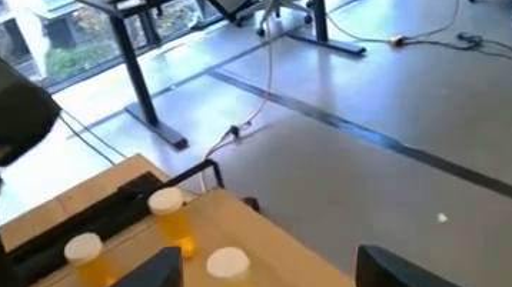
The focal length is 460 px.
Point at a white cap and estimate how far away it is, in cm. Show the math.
Location: (229, 262)
Opposite edges: (206, 263), (249, 263)
Apparent size = 249 - 206 = 43 px
True size ≈ 2.8 cm
Distance from the camera = focal length · true size / apparent size = 460 · 2.8 / 43 = 30.0 cm
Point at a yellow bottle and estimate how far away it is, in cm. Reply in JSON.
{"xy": [165, 200], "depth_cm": 36.6}
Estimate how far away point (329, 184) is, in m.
2.018
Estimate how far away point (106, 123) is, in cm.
296.2
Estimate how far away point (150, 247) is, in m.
0.415
